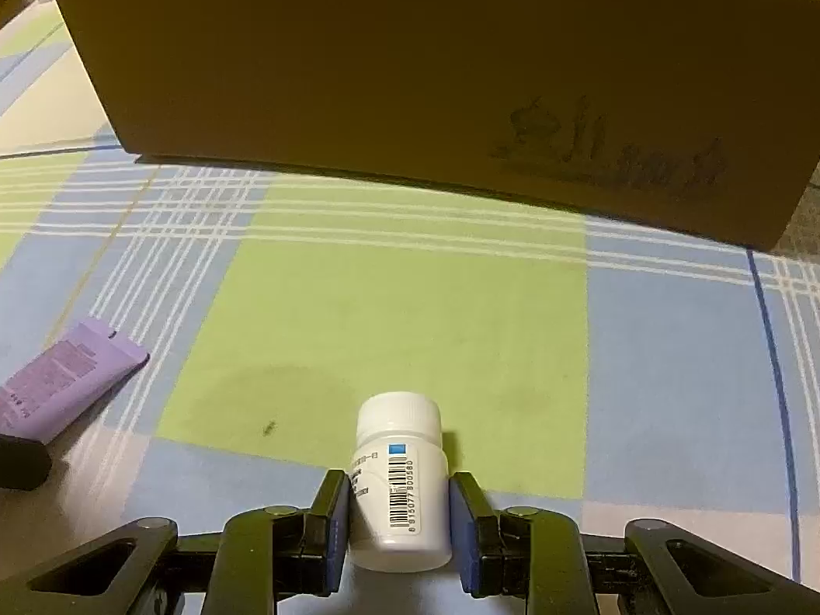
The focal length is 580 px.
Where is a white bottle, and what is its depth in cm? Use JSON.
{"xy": [400, 487], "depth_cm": 13.2}
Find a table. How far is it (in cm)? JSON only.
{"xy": [400, 314], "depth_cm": 21.4}
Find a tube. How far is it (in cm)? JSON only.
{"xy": [54, 381], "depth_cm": 19.6}
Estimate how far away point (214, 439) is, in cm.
19.1
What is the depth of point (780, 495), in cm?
15.6
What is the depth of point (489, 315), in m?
0.210
